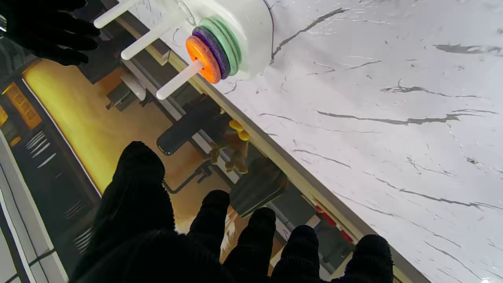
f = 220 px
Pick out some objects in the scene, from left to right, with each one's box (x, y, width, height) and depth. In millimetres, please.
white peg stand: [94, 0, 179, 99]; 182 mm
orange ring: [186, 35, 35, 49]; 199 mm
purple ring: [192, 26, 38, 53]; 194 mm
mint green ring: [199, 18, 40, 58]; 193 mm
yellow object: [229, 120, 15, 12]; 743 mm
yellow object: [238, 130, 12, 11]; 726 mm

